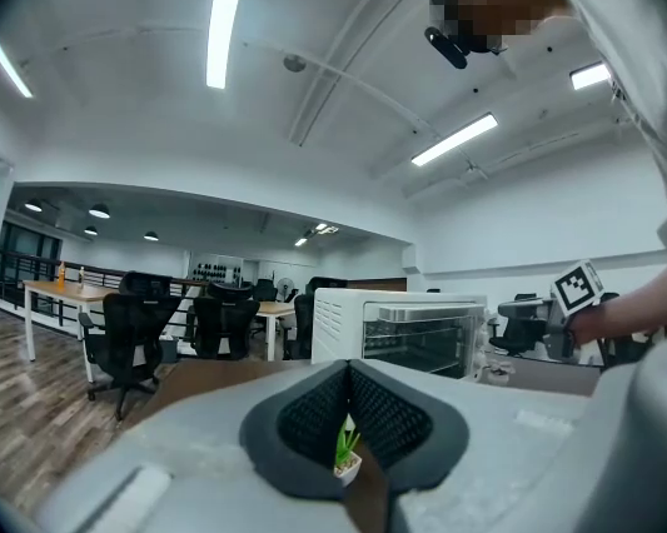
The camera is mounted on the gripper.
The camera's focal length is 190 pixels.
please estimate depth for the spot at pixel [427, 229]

Approx. 353.5 centimeters

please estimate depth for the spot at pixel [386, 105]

Approx. 192.5 centimeters

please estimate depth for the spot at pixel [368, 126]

Approx. 234.1 centimeters

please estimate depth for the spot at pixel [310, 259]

Approx. 470.5 centimeters

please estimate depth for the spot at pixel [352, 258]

Approx. 515.9 centimeters

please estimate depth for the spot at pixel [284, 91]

Approx. 183.0 centimeters

